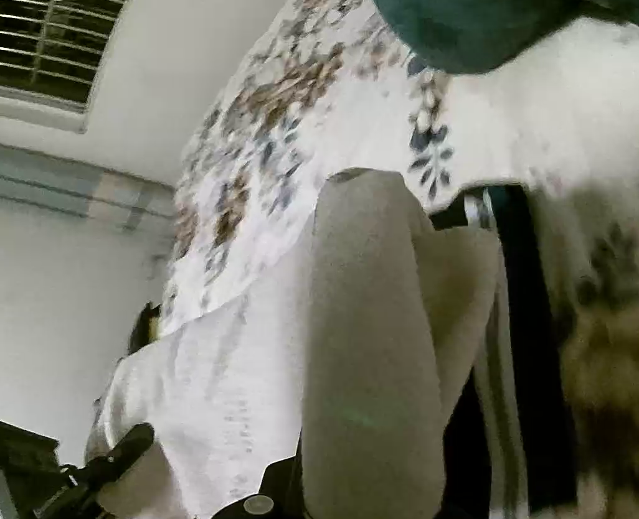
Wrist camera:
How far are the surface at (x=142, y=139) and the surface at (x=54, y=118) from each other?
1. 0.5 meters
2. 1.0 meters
1. 0.5 meters

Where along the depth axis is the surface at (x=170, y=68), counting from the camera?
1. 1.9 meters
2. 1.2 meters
2. 1.2 meters

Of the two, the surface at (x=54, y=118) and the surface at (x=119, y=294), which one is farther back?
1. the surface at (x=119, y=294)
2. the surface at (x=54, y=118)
1. the surface at (x=119, y=294)

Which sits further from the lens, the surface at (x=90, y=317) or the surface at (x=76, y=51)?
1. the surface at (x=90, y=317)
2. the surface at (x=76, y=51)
1. the surface at (x=90, y=317)

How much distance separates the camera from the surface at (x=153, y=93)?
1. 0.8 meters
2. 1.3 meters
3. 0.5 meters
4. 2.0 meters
2. 1.3 meters

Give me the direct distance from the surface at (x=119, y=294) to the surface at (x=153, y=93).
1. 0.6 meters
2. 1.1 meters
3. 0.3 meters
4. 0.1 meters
2. 1.1 meters

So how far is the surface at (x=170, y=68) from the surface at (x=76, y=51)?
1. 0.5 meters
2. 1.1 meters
1. 0.5 meters

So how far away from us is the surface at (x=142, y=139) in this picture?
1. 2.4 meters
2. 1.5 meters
2. 1.5 meters

